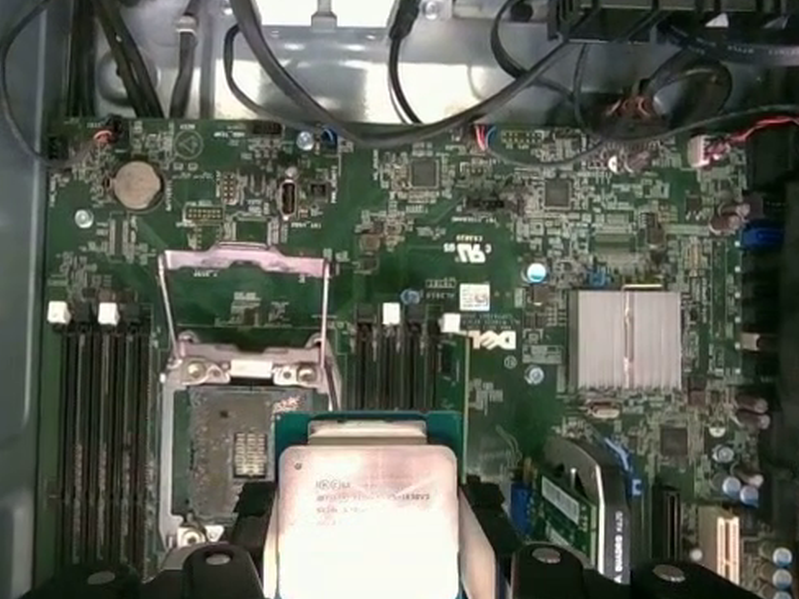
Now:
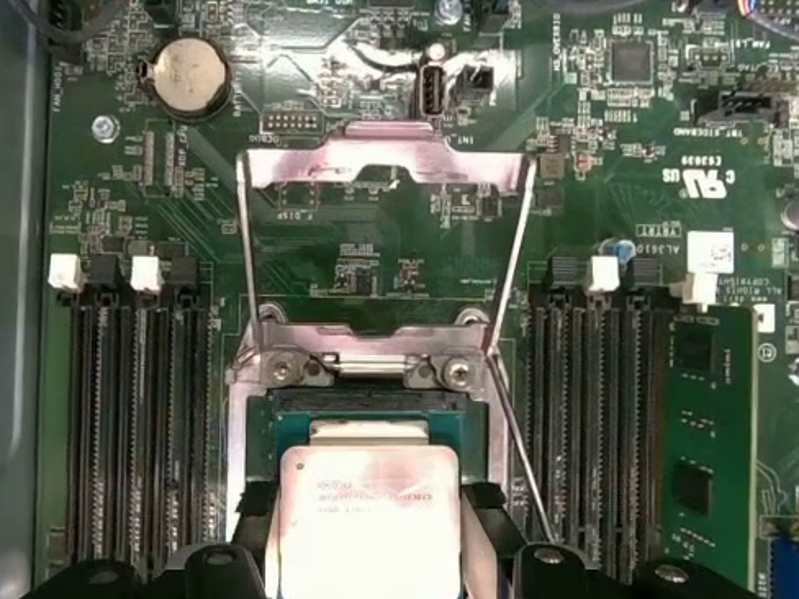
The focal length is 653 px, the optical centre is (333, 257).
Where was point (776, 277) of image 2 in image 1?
[517, 313]
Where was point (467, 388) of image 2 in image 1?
[313, 385]
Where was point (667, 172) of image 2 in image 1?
[446, 245]
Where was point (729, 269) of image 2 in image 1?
[487, 308]
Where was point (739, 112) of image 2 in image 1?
[493, 207]
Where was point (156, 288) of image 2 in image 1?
[114, 323]
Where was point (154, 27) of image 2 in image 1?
[115, 151]
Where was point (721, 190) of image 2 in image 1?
[482, 257]
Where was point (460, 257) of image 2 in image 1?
[311, 301]
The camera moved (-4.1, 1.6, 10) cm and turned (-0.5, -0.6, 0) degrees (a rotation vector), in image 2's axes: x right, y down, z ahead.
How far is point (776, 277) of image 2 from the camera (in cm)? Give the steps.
Match in image 1: (517, 313)
Lens distortion: small
With the camera's turn undone = (517, 313) rotated by (0.5, 0.6, 0) degrees = (524, 307)
Shift in x = 524 - 776 = -252 px
Pixels from centre = 524 - 333 = 191 px
Depth = (focal length * move right - pixels from centre * move ahead) / shift = (653 * (-4.1) - 191 * 10) / (-252) = (-2677.3 - 1910) / (-252) = -4587.3 / (-252) = 18.2 cm
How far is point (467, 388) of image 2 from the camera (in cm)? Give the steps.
Match in image 1: (313, 385)
Lens distortion: small
With the camera's turn undone = (313, 385) rotated by (0.5, 0.6, 0) degrees = (320, 379)
Shift in x = 320 - 467 = -147 px
Pixels from centre = 320 - 333 = -13 px
Depth = (focal length * move right - pixels from centre * move ahead) / shift = (653 * (-4.1) - (-13) * 10) / (-147) = (-2677.3 - (-130)) / (-147) = -2547.3 / (-147) = 17.3 cm
